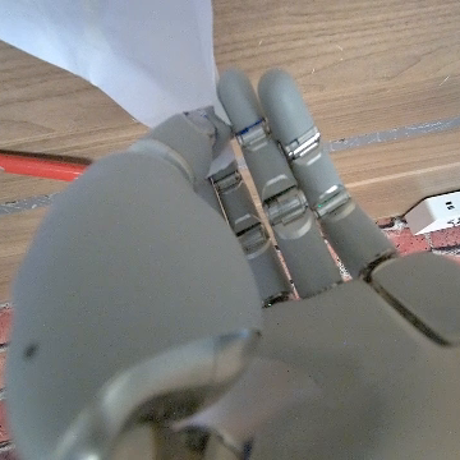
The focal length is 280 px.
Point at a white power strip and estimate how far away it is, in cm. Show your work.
Position in the image: (458, 208)
Endpoints: (448, 193), (455, 225)
Apparent span = √((455 − 448)² + (225 − 193)²) = 33 px
Actual span ≈ 6.1 cm
Distance = focal length × actual span ÷ apparent span = 280 × 6.1 ÷ 33 = 51.8 cm
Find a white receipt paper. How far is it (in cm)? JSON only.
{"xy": [133, 45], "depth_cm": 16.6}
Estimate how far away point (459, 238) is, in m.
0.617
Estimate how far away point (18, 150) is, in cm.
22.5
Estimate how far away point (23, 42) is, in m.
0.159
